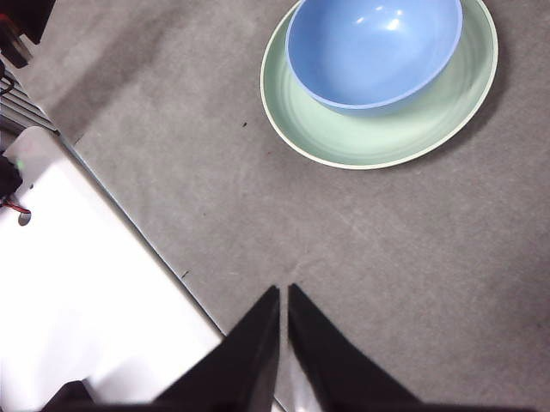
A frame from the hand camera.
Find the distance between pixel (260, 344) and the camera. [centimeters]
8.5 cm.
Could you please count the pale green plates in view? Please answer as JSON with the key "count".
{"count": 1}
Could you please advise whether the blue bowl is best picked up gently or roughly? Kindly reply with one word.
Gently
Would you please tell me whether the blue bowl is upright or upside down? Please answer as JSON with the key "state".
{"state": "upright"}
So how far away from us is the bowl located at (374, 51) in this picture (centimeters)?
35.9 cm.
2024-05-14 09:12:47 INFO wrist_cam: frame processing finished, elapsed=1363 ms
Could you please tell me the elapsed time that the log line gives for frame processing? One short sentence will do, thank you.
The elapsed time was 1363 ms.
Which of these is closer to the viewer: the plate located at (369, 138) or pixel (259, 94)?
The plate located at (369, 138).
